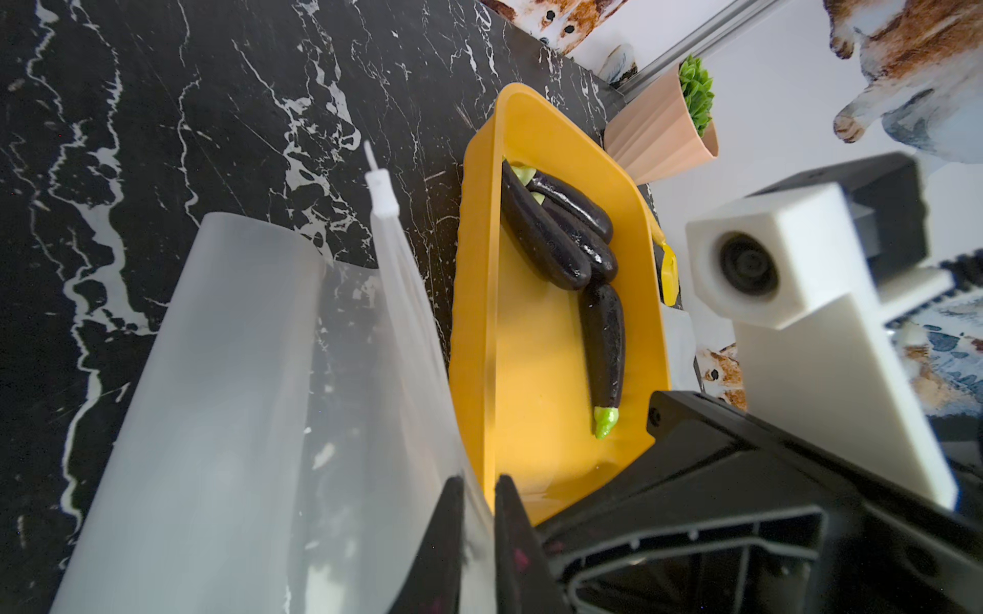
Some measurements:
gap between jaw tips and the yellow tray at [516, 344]?
Options: 16 centimeters | 23 centimeters | 32 centimeters
23 centimeters
Operator question: is the eggplant at [558, 259] on the right of the gripper?
Options: No | Yes
Yes
the depth at the eggplant at [558, 259]?
Options: 24 centimeters | 34 centimeters
34 centimeters
